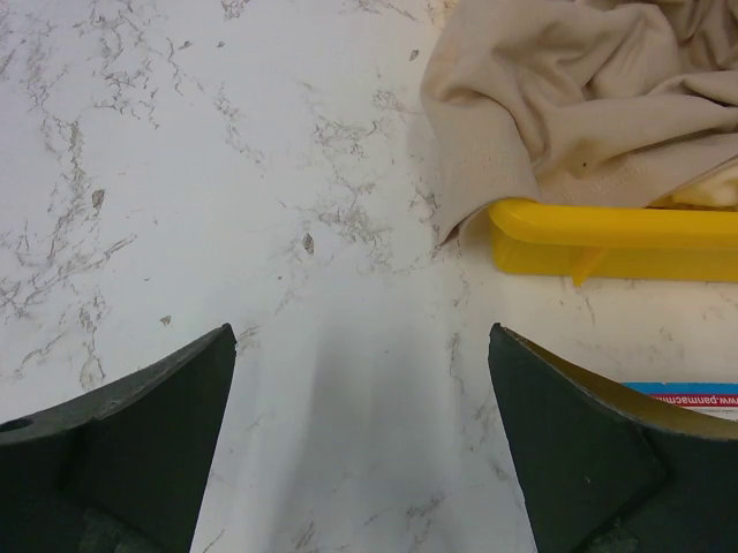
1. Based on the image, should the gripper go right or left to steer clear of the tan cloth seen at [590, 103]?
left
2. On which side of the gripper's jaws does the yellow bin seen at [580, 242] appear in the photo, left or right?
right
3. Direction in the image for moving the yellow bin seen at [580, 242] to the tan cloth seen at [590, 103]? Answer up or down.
up
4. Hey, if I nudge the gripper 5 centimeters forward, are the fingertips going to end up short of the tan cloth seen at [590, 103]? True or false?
True.
